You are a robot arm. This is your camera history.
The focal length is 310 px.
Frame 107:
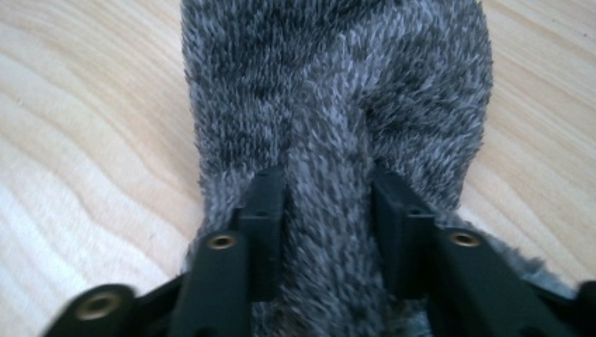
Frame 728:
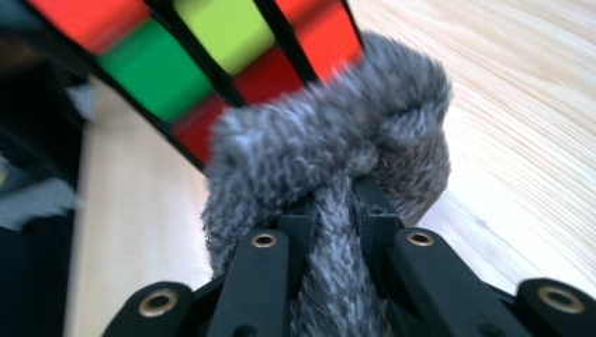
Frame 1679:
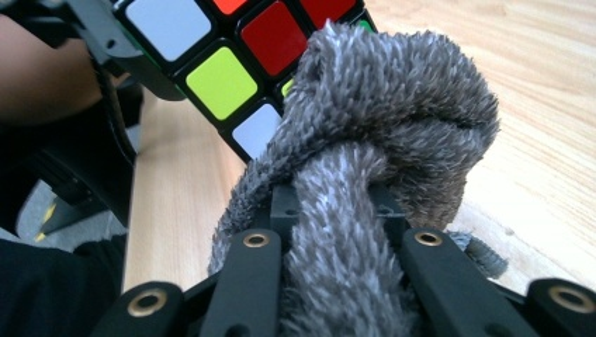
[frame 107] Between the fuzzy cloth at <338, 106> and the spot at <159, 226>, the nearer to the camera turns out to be the fuzzy cloth at <338, 106>.
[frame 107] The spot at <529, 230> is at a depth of 125 mm.
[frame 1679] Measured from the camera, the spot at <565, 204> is 171 mm away.
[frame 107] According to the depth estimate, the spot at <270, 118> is 111 mm from the camera.
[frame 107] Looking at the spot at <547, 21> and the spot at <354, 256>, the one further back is the spot at <547, 21>.
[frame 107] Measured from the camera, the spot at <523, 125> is 146 mm away.
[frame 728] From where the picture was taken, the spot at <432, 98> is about 89 mm away.
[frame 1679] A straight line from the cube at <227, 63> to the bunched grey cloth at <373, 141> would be 65 mm long.
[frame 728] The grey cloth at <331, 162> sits 82 mm from the camera.
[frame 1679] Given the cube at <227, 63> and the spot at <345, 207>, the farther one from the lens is the cube at <227, 63>.
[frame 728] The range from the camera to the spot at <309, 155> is 79 mm.
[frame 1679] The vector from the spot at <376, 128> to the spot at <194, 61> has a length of 72 mm.
